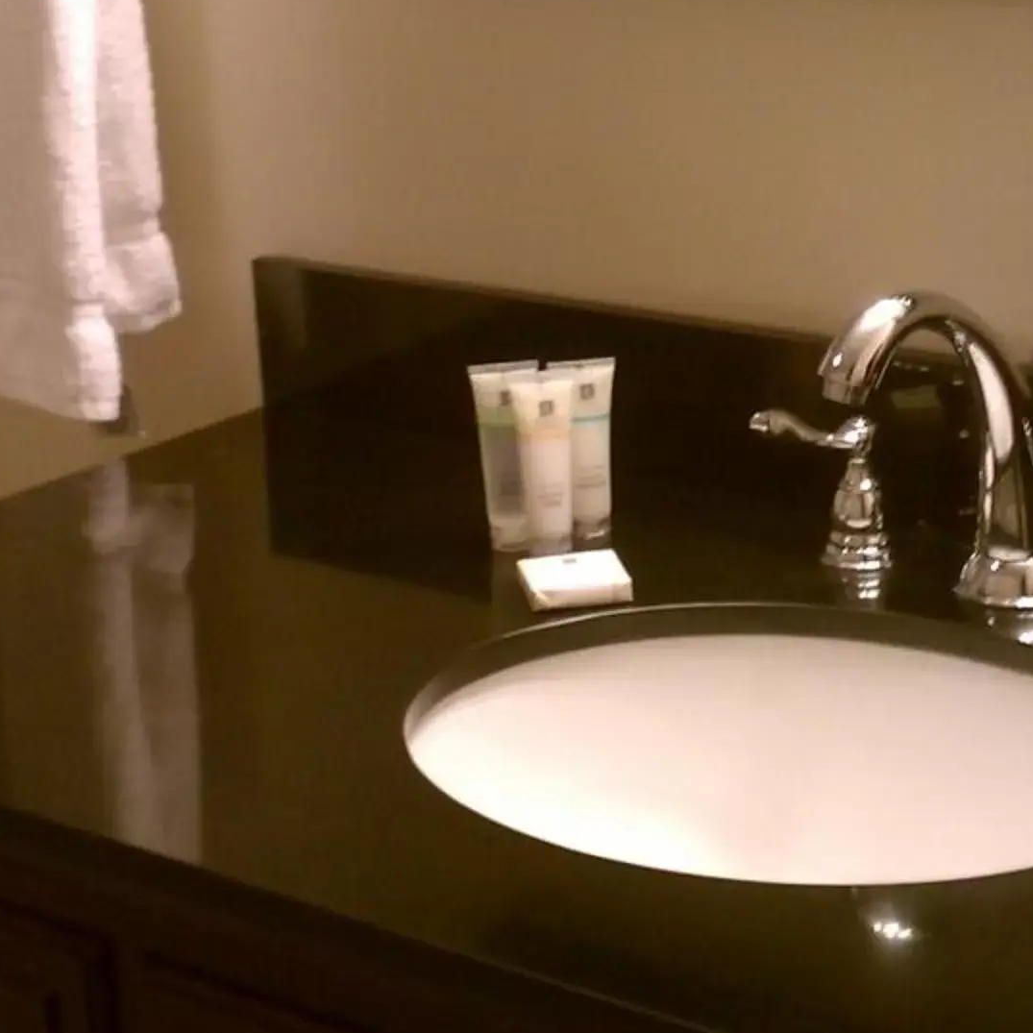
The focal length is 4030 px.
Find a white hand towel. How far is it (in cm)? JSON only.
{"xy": [49, 129], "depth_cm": 244.0}
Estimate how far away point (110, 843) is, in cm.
190.6
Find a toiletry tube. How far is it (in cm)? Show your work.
Location: (502, 452)
Edges: (493, 362), (507, 550)
Apparent span = √((507 − 493)² + (550 − 362)²) = 189 px
Physical span ≈ 10.4 cm
Depth = focal length × physical span ÷ apparent span = 4030 × 10.4 ÷ 189 = 221.8 cm
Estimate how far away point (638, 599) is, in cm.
214.1
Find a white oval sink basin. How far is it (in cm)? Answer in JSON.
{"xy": [793, 746], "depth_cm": 211.0}
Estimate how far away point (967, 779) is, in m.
2.06
